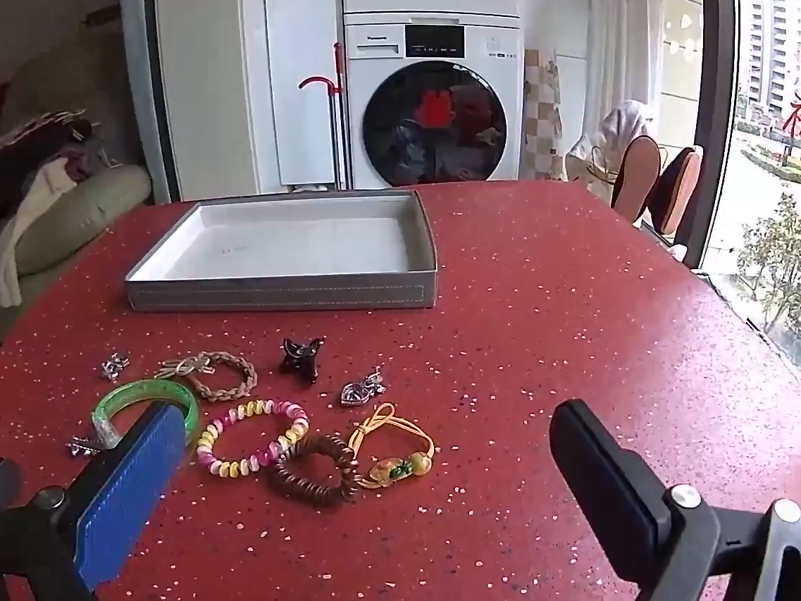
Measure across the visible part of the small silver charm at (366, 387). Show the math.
True size ≈ 3.4 cm
Endpoints: (339, 403), (382, 378)
Size in the image = sqrt((382 - 339)^2 + (403 - 378)^2) = 50 px
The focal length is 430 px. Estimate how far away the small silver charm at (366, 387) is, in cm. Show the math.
Distance from the camera = focal length * true size / size in the image = 430 * 3.4 / 50 = 29.2 cm
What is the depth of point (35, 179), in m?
0.976
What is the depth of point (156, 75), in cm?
106.8
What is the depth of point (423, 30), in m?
1.229
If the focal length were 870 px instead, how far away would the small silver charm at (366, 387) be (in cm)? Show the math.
Distance from the camera = focal length * true size / size in the image = 870 * 3.4 / 50 = 59.2 cm
